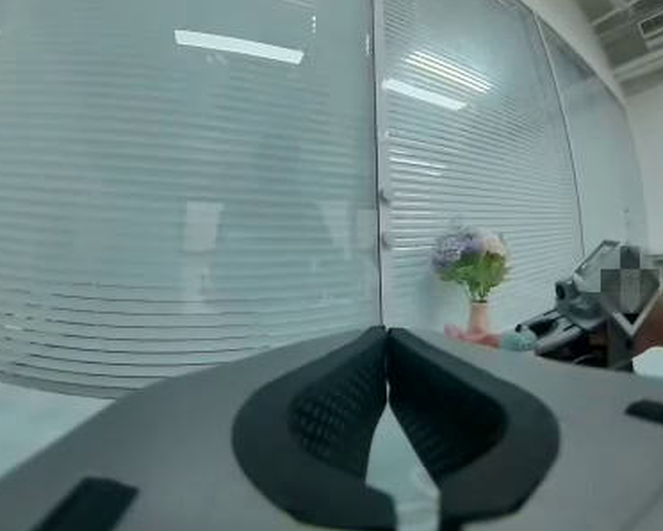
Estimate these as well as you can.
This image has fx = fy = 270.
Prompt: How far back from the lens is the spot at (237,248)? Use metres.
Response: 0.495 m from the camera.

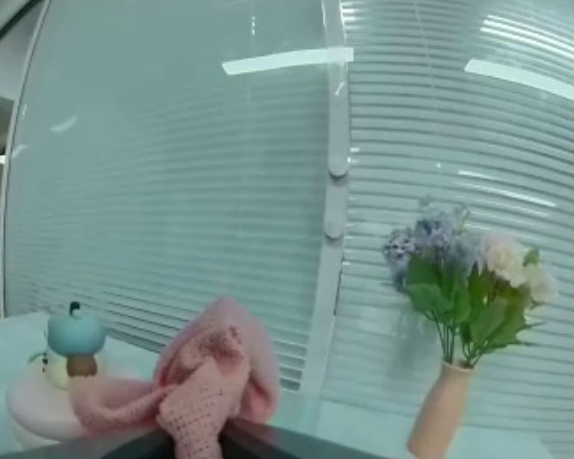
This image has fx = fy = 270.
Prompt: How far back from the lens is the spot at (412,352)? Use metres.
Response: 0.414 m from the camera.

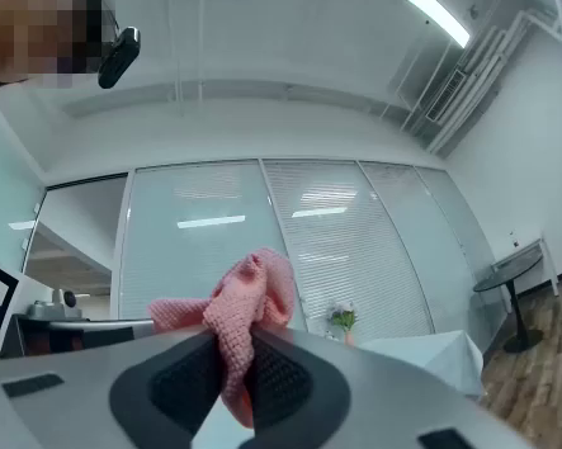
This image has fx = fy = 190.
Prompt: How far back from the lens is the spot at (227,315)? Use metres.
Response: 0.090 m from the camera.

